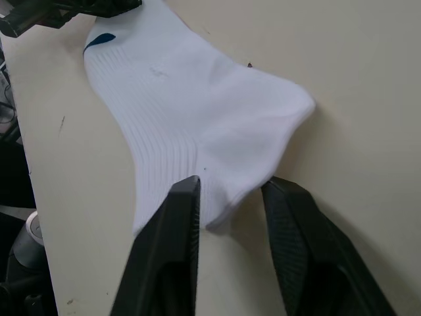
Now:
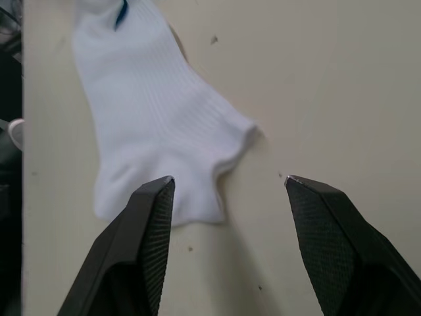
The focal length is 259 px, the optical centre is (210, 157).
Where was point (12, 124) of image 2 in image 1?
[28, 220]
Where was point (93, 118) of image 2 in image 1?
[131, 205]
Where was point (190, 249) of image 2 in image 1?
out of view
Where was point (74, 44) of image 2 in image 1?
[82, 119]
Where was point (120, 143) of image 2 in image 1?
hidden
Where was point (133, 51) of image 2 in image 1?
[156, 108]
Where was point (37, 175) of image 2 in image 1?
[80, 299]
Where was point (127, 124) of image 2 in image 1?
hidden
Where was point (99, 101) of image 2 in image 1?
[132, 181]
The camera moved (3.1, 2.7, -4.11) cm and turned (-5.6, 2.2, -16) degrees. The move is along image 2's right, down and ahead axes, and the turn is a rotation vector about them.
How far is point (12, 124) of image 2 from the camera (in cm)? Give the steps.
In image 1: (28, 220)
Lens distortion: small
With the camera's turn undone = (28, 220) rotated by (5.6, -2.2, 16) degrees = (7, 141)
Parallax in y = 141 - 124 = 17 px
Pixels from centre = 141 - 157 = -16 px
Depth = (focal length * move down - pixels from centre * move ahead) / parallax = (259 * 2.7 - (-16) * (-4.11)) / 17 = (699.3 - 65.76) / 17 = 633.54 / 17 = 37.3 cm
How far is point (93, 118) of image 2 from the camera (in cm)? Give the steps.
In image 1: (131, 205)
Lens distortion: small
With the camera's turn undone = (131, 205) rotated by (5.6, -2.2, 16) degrees = (114, 155)
Parallax in y = 155 - 118 = 37 px
Pixels from centre = 155 - 157 = -2 px
Depth = (focal length * move down - pixels from centre * move ahead) / parallax = (259 * 2.7 - (-2) * (-4.11)) / 37 = (699.3 - 8.22) / 37 = 691.08 / 37 = 18.7 cm
